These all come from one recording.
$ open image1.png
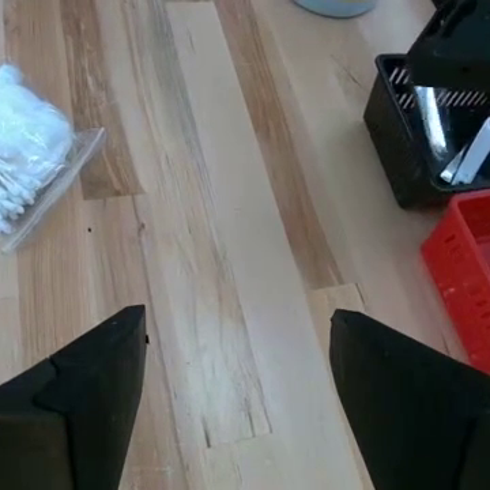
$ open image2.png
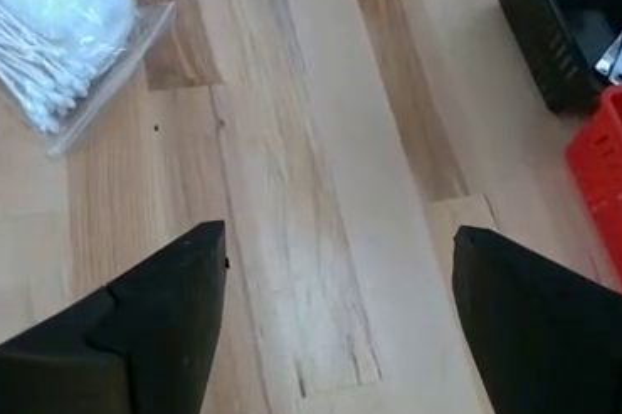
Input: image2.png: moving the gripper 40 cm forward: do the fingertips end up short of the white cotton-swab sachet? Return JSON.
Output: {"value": false}
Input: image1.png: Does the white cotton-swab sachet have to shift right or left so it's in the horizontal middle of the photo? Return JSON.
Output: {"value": "right"}
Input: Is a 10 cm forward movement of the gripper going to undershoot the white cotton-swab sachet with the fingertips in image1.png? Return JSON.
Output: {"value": true}
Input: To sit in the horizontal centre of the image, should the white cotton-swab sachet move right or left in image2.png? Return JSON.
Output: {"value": "right"}
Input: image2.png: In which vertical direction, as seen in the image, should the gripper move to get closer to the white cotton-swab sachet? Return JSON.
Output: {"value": "up"}
